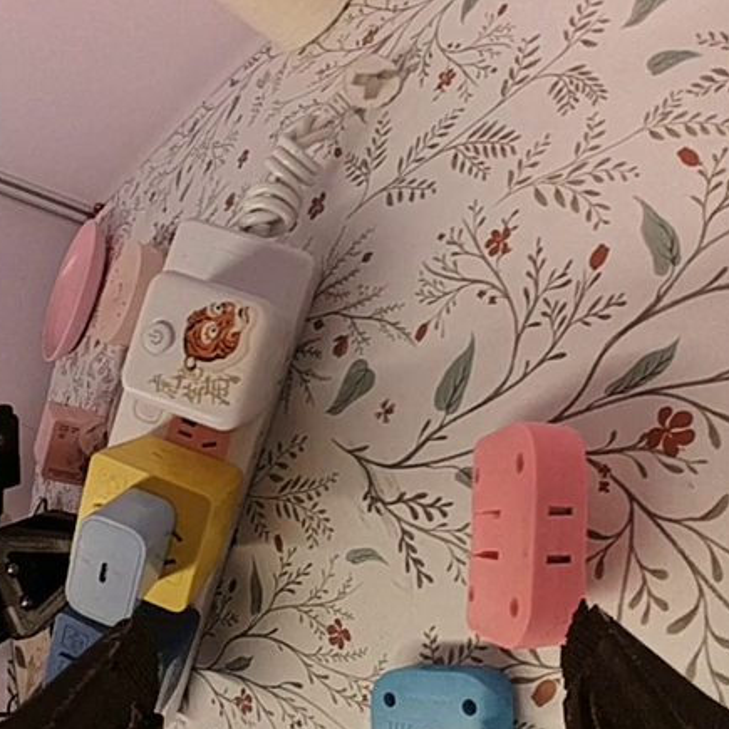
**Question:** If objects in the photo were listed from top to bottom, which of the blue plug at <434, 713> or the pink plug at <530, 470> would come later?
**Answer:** the blue plug

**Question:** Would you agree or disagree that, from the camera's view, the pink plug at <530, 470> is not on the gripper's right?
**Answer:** disagree

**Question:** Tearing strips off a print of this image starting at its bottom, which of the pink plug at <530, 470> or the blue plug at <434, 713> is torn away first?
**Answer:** the blue plug

